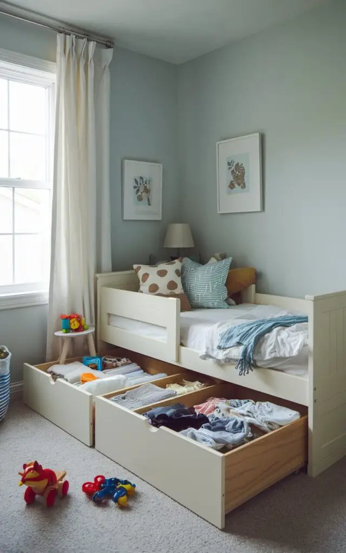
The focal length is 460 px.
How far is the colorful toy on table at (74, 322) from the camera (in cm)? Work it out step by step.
Opposite edges: (61, 326), (88, 326)
True size ≈ 17.5 cm
Size in pixels = 88 − 61 = 27 px
Depth = focal length × true size ÷ size in pixels = 460 × 17.5 ÷ 27 = 298.1 cm
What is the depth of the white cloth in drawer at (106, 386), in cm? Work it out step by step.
Opposite edges: (80, 389), (127, 378)
True size ≈ 26.2 cm
Size in pixels = √((127 − 80)² + (389 − 378)²) = 48 px
Depth = focal length × true size ÷ size in pixels = 460 × 26.2 ÷ 48 = 251.1 cm
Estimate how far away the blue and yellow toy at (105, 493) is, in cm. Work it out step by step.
Opposite edges: (82, 486), (133, 495)
True size ≈ 21.4 cm
Size in pixels = √((133 − 82)² + (495 − 486)²) = 52 px
Depth = focal length × true size ÷ size in pixels = 460 × 21.4 ÷ 52 = 189.3 cm
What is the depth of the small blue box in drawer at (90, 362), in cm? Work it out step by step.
Opposite edges: (81, 361), (102, 361)
True size ≈ 13.1 cm
Size in pixels = 102 − 81 = 21 px
Depth = focal length × true size ÷ size in pixels = 460 × 13.1 ÷ 21 = 287.0 cm
